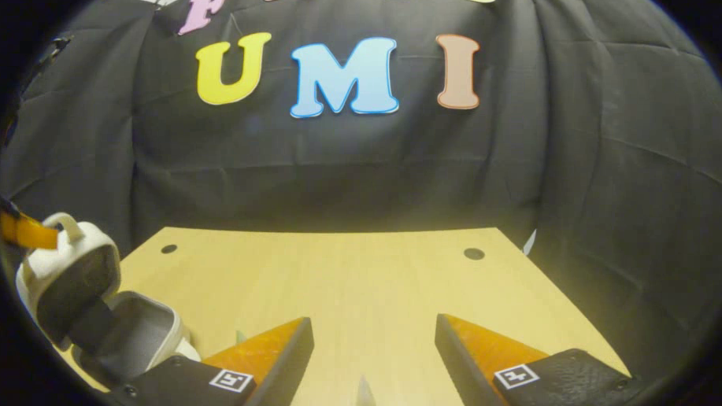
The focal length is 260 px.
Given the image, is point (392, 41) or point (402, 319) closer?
point (402, 319)

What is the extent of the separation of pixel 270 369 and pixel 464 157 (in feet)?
2.60

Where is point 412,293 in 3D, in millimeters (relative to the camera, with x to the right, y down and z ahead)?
(96, 197, 440)

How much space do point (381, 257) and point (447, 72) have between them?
0.66m

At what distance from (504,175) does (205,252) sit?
3.076 feet

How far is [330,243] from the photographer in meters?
0.62

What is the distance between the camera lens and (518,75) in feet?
1.93

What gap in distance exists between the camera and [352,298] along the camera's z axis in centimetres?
43.2

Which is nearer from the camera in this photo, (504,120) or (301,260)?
(301,260)

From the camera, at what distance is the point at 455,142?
0.72 meters

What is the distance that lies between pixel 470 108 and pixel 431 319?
2.254ft

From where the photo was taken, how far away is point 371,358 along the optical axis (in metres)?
0.30

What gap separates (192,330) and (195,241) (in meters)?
0.37

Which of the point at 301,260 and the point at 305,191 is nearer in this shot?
the point at 301,260

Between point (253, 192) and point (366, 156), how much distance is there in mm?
401

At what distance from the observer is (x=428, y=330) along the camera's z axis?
34.7cm

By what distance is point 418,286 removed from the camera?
46.2 centimetres

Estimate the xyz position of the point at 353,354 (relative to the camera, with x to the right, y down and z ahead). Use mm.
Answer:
(-14, 255, 307)

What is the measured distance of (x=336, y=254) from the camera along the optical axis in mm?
576

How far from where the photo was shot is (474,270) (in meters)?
0.50

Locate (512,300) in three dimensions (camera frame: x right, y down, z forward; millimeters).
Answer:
(295, 218, 386)
